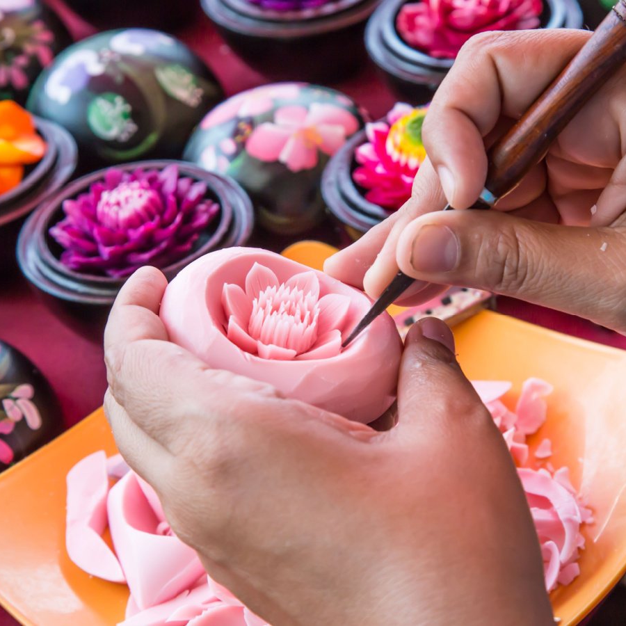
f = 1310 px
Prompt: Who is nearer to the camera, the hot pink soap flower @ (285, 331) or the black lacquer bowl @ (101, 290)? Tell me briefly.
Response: The hot pink soap flower is closest.

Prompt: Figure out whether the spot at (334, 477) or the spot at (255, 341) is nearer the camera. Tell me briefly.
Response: I'd say the spot at (334, 477).

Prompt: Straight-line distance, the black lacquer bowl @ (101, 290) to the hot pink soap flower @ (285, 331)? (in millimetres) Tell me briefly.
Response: It comes to 115 millimetres.

